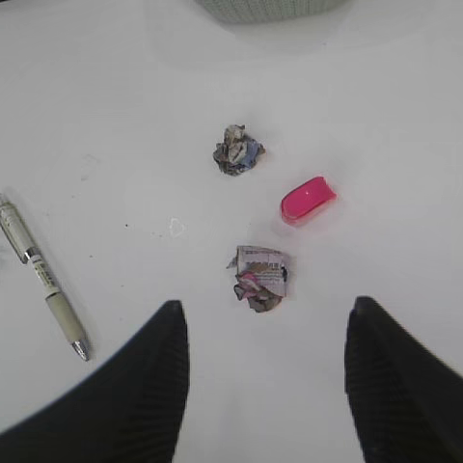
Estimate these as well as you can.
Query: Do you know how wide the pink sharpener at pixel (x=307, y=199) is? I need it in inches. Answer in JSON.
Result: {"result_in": 0.8}
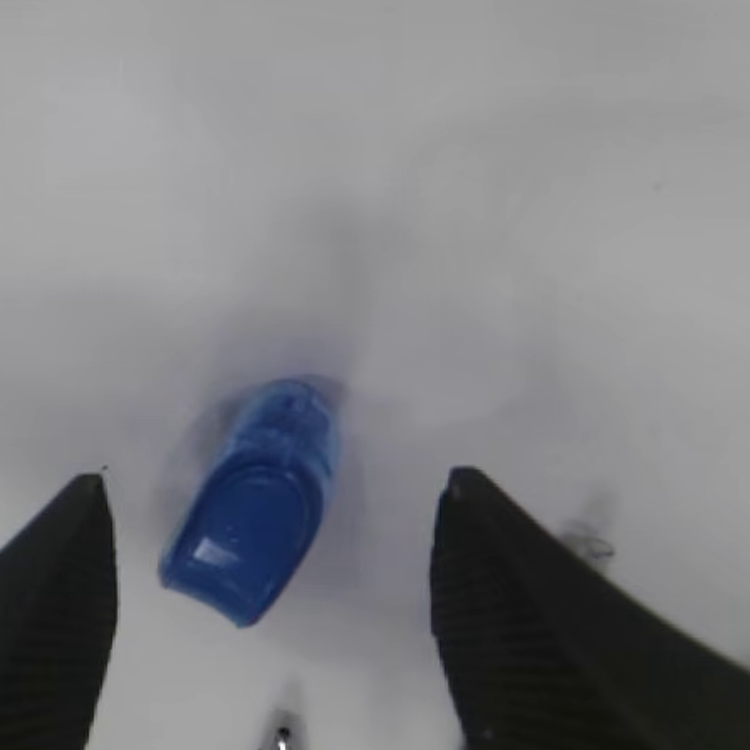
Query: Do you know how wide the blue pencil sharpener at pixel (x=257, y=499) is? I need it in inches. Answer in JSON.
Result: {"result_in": 0.7}
